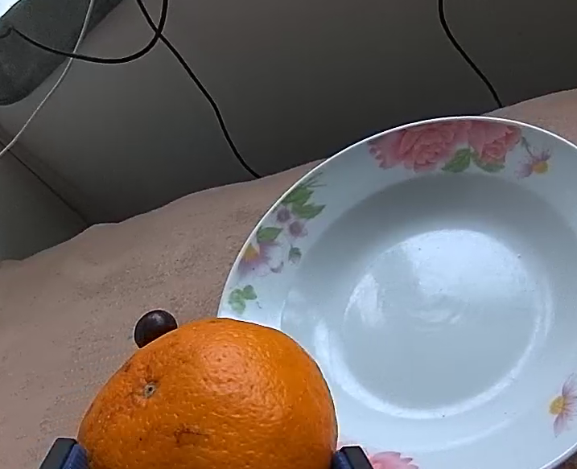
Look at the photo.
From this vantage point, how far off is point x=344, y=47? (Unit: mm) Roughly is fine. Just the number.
389

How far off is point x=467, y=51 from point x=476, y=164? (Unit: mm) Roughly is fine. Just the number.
204

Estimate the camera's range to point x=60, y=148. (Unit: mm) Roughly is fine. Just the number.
520

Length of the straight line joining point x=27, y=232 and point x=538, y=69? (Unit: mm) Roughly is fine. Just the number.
564

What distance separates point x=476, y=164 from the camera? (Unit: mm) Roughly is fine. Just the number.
218

